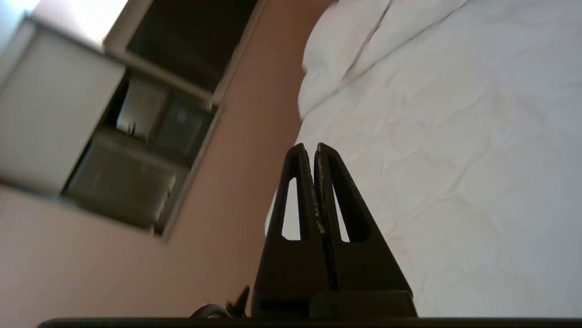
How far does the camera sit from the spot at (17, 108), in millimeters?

Around 2006 millimeters.

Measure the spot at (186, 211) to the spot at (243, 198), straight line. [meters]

Around 0.468 meters.

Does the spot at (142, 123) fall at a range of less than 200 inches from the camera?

Yes.

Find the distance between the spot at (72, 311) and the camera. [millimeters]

Around 2023 millimeters.

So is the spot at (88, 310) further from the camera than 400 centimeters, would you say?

No.

